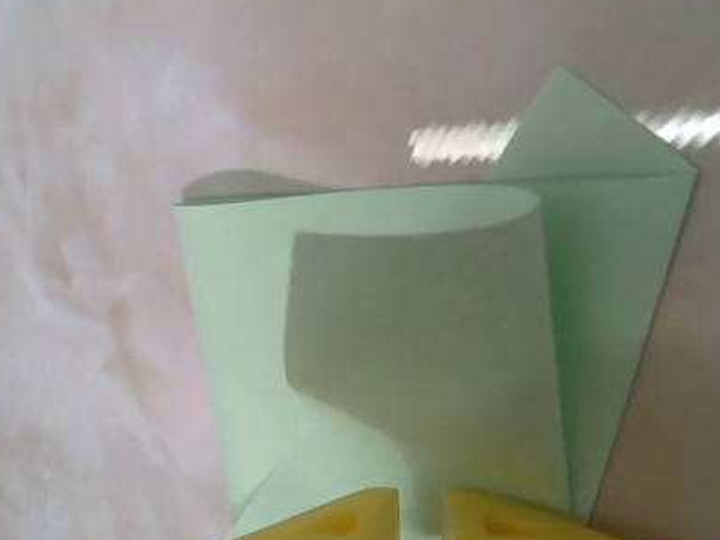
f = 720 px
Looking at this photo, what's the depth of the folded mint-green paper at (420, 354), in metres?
0.088 m
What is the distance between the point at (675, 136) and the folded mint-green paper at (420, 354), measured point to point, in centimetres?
3.9 cm
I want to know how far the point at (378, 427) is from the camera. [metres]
0.096 m
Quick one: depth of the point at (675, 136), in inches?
2.6 in
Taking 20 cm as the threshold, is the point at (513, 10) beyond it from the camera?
nope
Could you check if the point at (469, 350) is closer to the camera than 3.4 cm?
nope
